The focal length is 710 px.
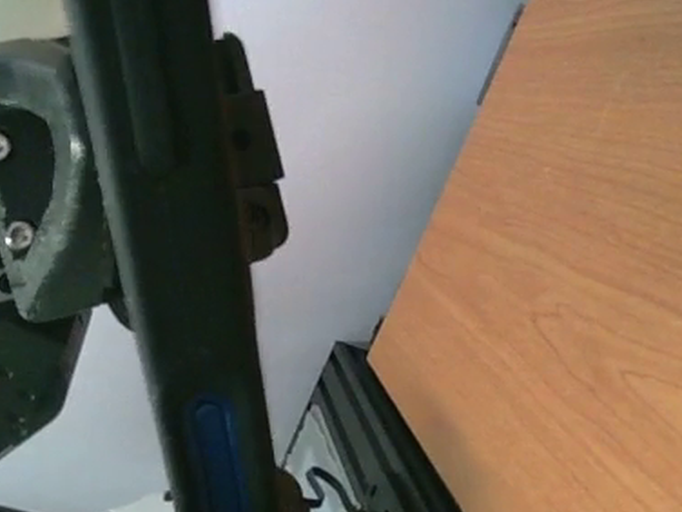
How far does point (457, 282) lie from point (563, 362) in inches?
5.70

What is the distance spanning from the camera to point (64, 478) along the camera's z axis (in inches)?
27.11

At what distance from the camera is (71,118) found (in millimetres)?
115

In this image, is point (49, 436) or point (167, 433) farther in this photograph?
point (49, 436)

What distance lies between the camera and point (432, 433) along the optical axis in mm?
478

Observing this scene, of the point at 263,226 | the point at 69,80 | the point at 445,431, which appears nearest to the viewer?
the point at 69,80

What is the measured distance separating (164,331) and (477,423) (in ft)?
1.293

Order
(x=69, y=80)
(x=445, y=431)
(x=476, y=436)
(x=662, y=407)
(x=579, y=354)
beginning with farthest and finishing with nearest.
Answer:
(x=445, y=431) → (x=476, y=436) → (x=579, y=354) → (x=662, y=407) → (x=69, y=80)

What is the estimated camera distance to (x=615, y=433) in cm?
33.2

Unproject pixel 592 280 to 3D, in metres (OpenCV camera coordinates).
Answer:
(0.129, 0.014, 0.386)

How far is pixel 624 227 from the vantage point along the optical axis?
1.238ft

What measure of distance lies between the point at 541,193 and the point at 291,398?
14.07 inches

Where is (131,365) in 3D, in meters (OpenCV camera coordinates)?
(-0.203, 0.106, 0.666)

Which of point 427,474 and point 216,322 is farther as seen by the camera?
point 427,474

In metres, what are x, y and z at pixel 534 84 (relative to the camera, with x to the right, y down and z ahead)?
(0.130, -0.116, 0.517)

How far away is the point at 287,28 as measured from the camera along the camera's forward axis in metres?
0.613

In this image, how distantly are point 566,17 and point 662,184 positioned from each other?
0.190 metres

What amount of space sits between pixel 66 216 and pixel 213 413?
8.2 cm

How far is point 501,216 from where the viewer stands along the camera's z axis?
49.5 centimetres

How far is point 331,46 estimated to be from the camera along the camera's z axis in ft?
2.048

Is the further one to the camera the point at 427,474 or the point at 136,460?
the point at 136,460

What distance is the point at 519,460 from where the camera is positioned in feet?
1.267

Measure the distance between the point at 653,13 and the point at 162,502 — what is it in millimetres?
381
